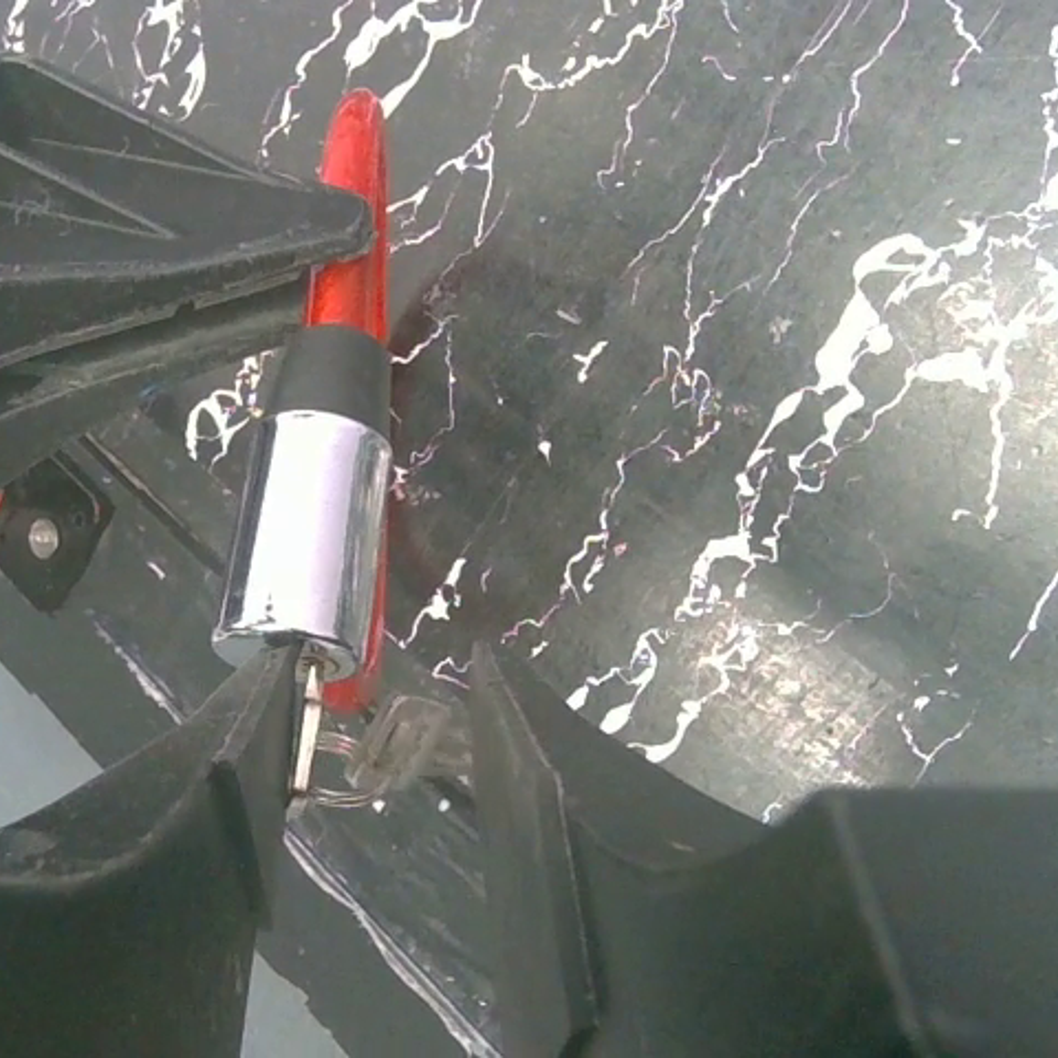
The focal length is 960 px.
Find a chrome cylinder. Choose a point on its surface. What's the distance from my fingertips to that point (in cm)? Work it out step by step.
Where the fingertips would meet: pixel (345, 652), depth: about 14.9 cm
Chrome cylinder: pixel (307, 538), depth: about 15.0 cm
Ahead = object depth - fingertip depth = 15.0 - 14.9 = 0.1 cm
Right of the fingertips: about -0.6 cm
Down from the fingertips: about -1.8 cm
Total distance = sqrt(ahead^2 + right^2 + down^2) = sqrt(0.1^2 + (-0.6)^2 + (-1.8)^2) = 1.9 cm
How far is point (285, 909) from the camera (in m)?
0.410
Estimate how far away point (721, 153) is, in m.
0.311
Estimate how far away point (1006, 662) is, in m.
0.278
